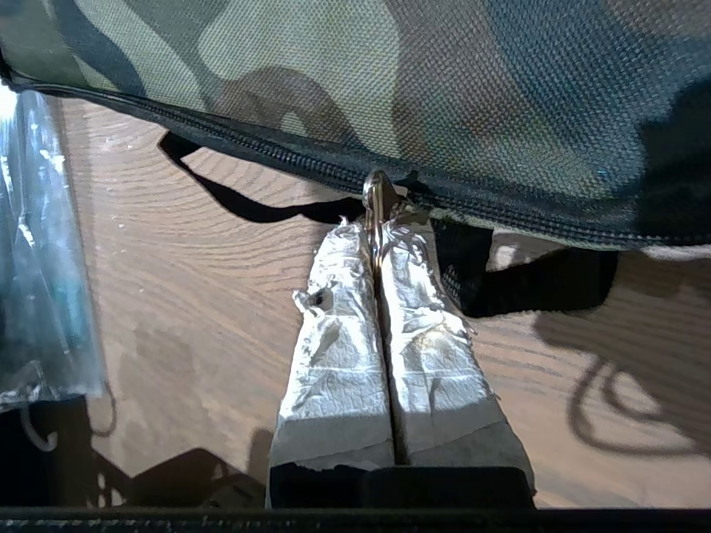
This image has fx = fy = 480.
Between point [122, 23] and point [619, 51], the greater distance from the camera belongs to point [122, 23].
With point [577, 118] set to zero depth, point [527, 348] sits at 18 cm.
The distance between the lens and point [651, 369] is 25 cm.
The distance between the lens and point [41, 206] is 49 cm.
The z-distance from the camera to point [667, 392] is 25 cm.
